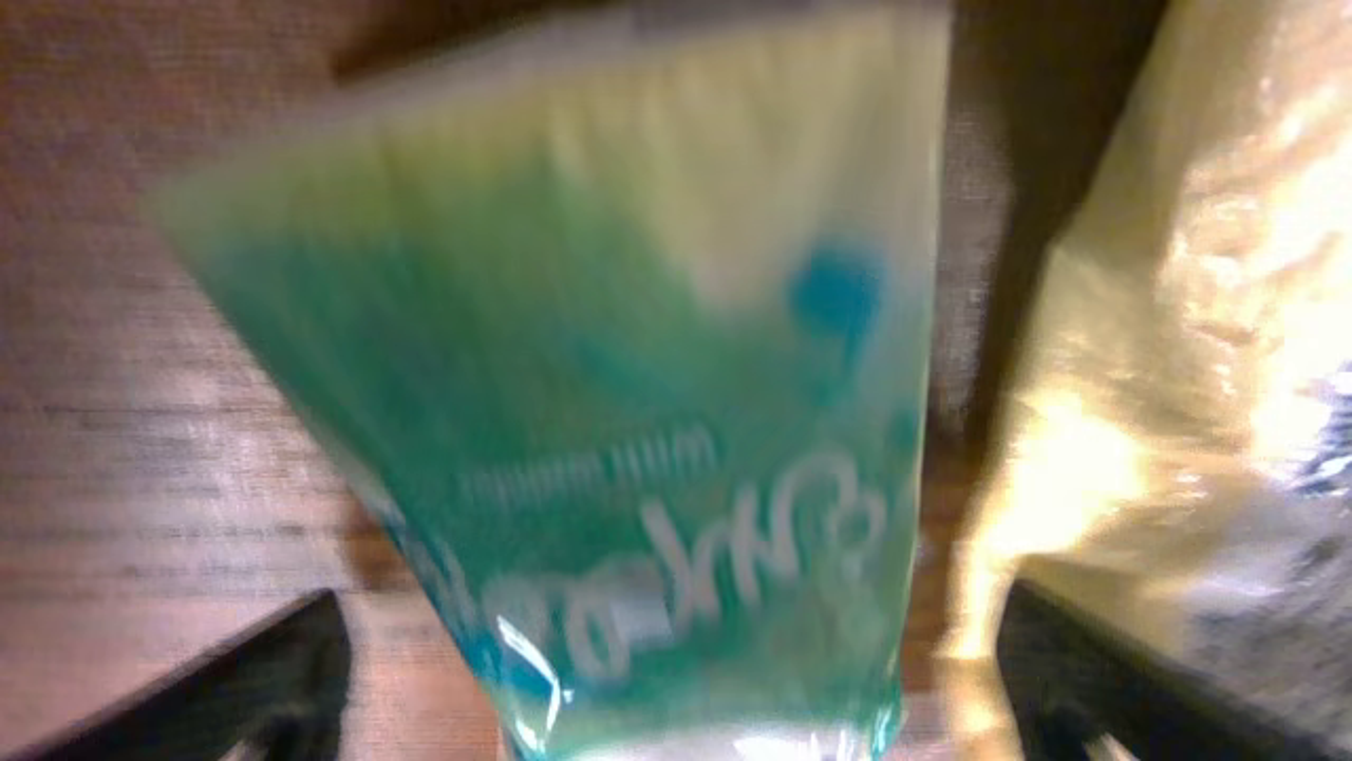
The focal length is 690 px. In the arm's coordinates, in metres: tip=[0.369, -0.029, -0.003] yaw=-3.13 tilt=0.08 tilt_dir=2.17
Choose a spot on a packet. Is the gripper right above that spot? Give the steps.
Packet: at (565, 271)
Going straight down, the gripper lands at: (671, 624)
Offset right in the picture ≈ -0.011 m
Offset up in the picture ≈ 0.051 m
Picture right, in the arm's axes = (cos(yaw), sin(yaw)) = (cos(-3.13), sin(-3.13)) = (-1.000, -0.012)
Picture up, in the arm's axes = (-sin(yaw), cos(yaw)) = (0.012, -1.000)
Move = offset right · picture right + offset up · picture up = -0.011 · (-1.000, -0.012) + 0.051 · (0.012, -1.000) = (0.012, -0.051) m
Goal = tip + move = (0.369, -0.029) + (0.012, -0.051) = (0.381, -0.080) m
Length of the move = √(0.012² + (-0.051)²) = 0.052 m
Lined up (within 0.02 m)? 0.052 ≥ 0.02, so no
